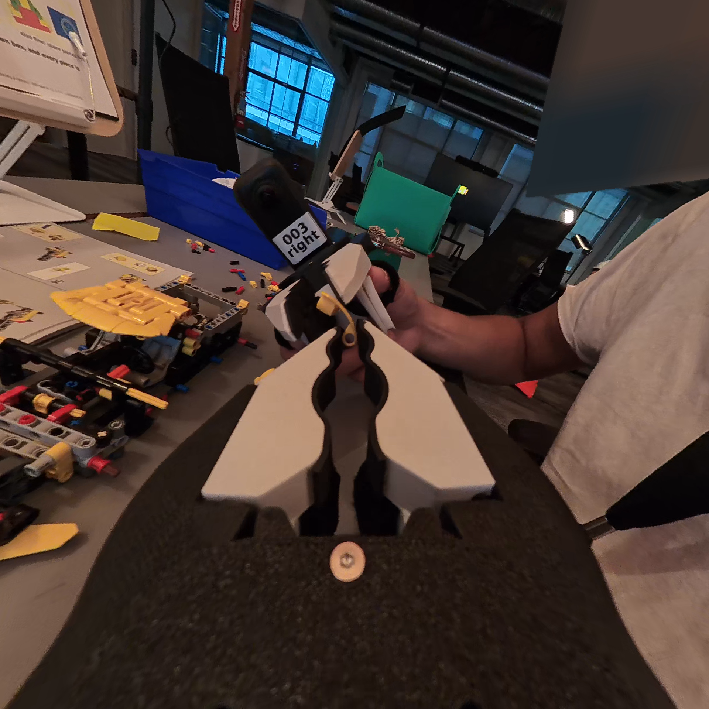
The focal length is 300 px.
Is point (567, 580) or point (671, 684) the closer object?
point (567, 580)

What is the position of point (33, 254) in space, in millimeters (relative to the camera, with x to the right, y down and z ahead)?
(-344, -107, 318)

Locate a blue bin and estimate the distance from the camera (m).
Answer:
[191,207], 0.520 m

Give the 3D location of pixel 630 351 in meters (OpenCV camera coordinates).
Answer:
(0.236, -0.003, 0.254)

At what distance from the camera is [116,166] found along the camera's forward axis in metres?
3.35

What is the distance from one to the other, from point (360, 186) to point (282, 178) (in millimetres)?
4738

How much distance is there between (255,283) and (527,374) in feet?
1.36

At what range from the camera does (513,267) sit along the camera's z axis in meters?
1.15

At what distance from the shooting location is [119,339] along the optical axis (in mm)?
227

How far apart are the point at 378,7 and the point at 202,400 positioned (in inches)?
242.30

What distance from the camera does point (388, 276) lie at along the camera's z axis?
237mm

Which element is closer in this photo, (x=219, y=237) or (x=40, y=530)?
(x=40, y=530)

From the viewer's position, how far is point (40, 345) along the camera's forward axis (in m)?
0.23

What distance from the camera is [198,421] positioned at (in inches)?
8.74

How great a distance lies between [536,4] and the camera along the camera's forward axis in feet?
8.25

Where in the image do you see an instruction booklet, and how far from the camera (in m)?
(57, 261), 0.324 m

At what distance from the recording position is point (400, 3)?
13.285ft

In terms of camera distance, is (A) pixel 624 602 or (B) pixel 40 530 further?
(A) pixel 624 602

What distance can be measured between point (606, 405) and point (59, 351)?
0.45 metres

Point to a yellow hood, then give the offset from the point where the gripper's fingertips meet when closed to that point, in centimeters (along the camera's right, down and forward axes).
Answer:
(122, 311), offset (-15.1, -1.4, 4.1)
